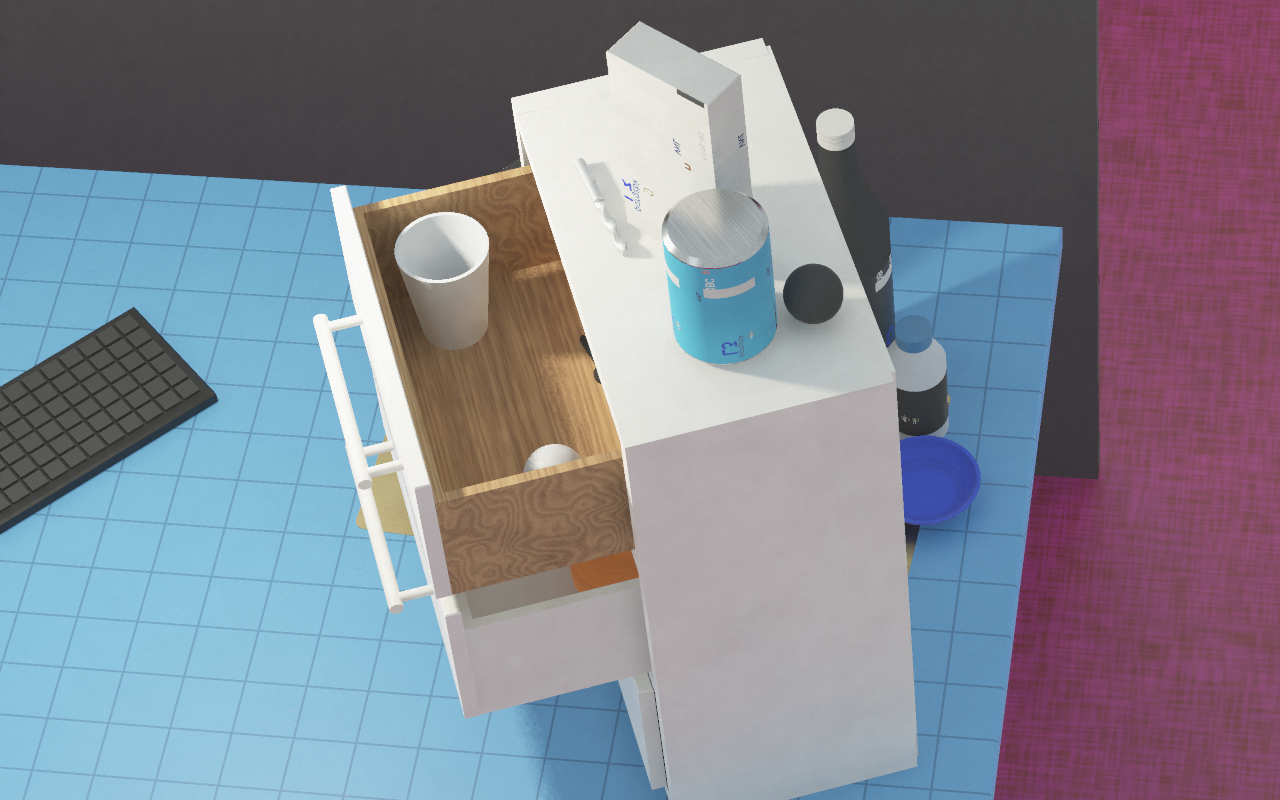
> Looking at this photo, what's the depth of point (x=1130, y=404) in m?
4.37 m
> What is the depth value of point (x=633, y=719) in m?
3.34 m
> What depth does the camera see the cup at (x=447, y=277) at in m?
3.25 m
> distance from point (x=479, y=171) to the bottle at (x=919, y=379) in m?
0.74 m
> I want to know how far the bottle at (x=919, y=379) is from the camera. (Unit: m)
3.49 m
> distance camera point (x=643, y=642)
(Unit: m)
3.19 m
